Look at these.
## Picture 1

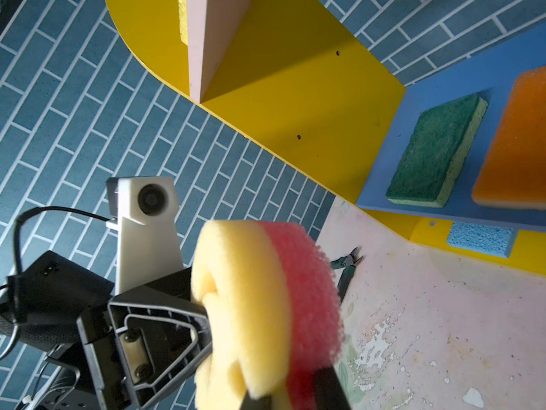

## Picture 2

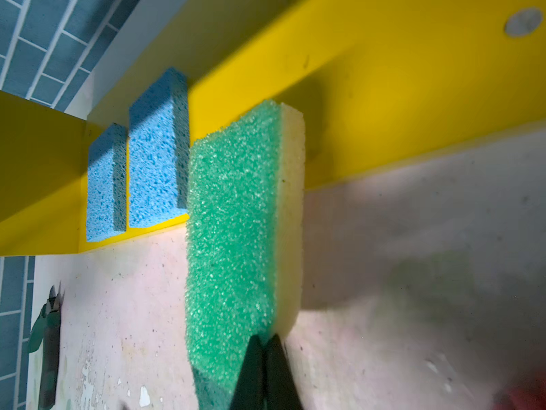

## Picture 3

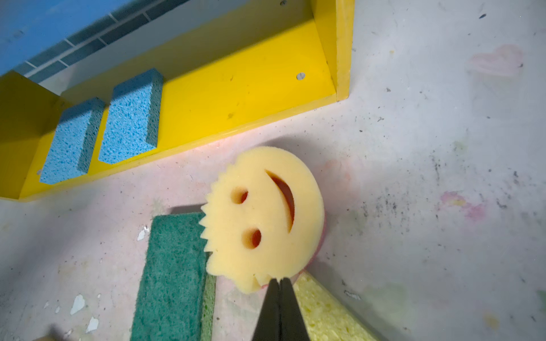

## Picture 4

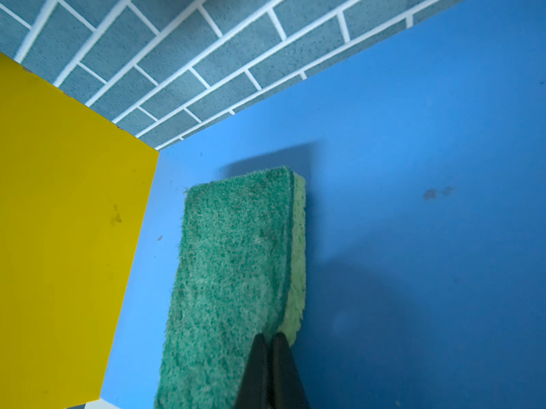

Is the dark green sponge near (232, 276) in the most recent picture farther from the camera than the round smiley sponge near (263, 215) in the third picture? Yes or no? No
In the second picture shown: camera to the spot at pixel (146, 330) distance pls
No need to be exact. 9in
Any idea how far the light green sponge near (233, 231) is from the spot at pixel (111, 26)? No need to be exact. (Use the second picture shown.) 19in
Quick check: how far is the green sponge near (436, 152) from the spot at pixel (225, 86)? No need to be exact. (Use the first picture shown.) 10in
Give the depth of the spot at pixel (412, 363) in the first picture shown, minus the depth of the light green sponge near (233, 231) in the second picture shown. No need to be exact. 9in
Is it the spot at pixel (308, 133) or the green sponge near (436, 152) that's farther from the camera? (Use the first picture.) The spot at pixel (308, 133)
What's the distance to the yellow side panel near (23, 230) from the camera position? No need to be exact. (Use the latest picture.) 6in
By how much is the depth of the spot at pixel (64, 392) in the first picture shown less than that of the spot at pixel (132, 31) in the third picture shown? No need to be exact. 7in
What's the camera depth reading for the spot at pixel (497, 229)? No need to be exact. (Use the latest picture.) 3in
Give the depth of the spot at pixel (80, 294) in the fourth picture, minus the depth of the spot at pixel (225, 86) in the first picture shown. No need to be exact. -6in
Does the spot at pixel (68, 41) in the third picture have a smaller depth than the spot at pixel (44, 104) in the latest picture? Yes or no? No
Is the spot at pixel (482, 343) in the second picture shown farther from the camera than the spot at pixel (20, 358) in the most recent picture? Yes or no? No
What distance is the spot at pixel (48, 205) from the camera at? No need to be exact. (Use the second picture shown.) 12in
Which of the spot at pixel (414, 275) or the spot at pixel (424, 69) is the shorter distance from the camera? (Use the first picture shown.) The spot at pixel (414, 275)
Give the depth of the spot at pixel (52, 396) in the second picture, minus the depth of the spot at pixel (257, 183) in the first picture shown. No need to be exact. -16in
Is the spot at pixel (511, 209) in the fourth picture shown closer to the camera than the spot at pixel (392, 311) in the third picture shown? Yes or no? Yes
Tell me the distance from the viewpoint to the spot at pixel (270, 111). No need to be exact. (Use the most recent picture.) 7in
